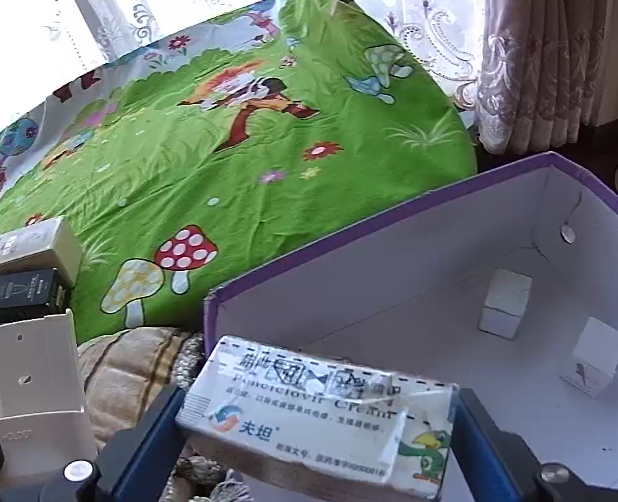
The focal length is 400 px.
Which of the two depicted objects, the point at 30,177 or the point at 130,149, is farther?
the point at 30,177

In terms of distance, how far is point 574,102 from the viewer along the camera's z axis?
918mm

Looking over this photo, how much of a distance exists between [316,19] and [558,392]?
1.710ft

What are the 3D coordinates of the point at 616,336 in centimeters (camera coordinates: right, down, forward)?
(23.7, 6.1, 23.7)

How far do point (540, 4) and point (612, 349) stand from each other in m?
0.85

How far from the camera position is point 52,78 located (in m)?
0.71

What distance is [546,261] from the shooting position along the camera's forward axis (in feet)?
1.11

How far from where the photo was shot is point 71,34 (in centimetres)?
67.1

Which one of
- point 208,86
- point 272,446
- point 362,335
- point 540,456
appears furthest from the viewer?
point 208,86

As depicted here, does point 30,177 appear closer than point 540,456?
No

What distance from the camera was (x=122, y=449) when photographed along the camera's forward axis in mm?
78

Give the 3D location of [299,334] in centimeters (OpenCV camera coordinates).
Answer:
(-0.8, 7.1, 33.5)

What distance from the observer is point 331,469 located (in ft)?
0.26

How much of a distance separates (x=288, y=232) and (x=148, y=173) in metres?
0.22

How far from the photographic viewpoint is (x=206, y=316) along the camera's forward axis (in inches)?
10.17

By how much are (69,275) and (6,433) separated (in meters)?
0.24

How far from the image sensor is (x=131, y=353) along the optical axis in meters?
0.23
